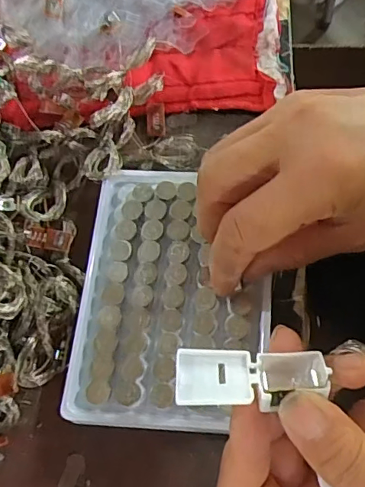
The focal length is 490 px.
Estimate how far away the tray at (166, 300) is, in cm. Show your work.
Endpoints: (166, 171), (166, 429)
Actual size ≈ 13.0 cm
Size in the image = 429 − 171 = 258 px
Depth = focal length × actual size / size in the image = 490 × 13.0 / 258 = 24.7 cm
